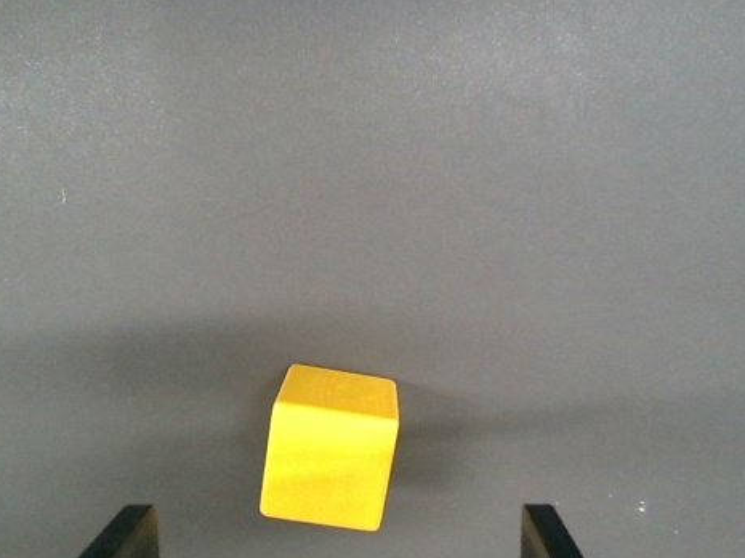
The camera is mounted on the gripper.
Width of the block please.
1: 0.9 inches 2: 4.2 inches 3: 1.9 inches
3
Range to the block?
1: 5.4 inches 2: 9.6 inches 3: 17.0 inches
2
